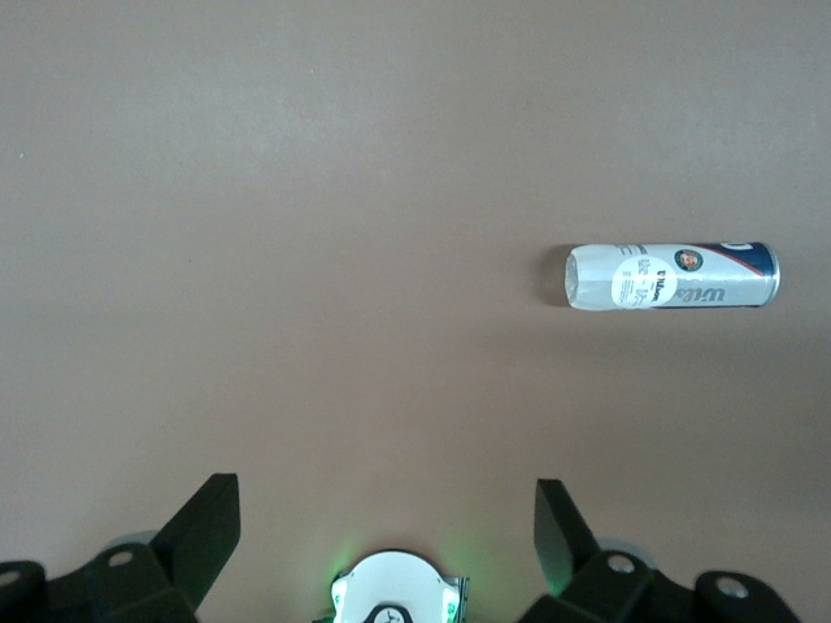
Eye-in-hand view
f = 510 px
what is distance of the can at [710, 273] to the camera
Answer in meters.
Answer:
0.535
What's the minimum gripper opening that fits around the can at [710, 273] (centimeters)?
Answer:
7.0
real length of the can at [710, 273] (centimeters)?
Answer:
22.6
